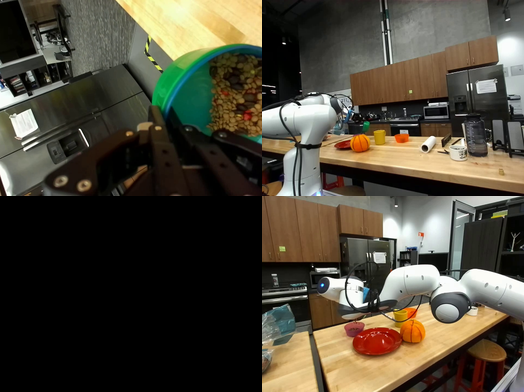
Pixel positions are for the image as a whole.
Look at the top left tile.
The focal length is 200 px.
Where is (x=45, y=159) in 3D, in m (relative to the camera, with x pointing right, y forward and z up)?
(-0.798, 1.863, -0.576)

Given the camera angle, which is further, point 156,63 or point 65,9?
point 65,9

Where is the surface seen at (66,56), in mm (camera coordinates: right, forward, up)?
(-1564, 4836, 1001)

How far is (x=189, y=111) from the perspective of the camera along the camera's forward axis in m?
0.21

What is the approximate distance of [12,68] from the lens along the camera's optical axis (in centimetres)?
430.5

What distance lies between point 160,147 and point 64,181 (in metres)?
0.05

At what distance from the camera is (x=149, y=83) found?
2.46m

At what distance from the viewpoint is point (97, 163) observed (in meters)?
0.09

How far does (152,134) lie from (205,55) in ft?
0.25

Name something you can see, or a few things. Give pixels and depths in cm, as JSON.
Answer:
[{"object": "bowl", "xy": [183, 78], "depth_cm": 14.7}]

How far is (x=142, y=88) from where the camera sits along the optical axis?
2.65 m

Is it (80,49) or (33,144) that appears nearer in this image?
(33,144)

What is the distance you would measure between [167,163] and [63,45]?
5.10 meters

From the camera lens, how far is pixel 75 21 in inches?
147.33

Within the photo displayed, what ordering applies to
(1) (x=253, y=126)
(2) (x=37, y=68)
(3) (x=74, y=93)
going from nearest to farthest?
(1) (x=253, y=126) → (3) (x=74, y=93) → (2) (x=37, y=68)

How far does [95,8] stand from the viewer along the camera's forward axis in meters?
2.82

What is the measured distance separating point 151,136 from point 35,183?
1987mm

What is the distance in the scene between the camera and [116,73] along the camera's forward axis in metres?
2.62
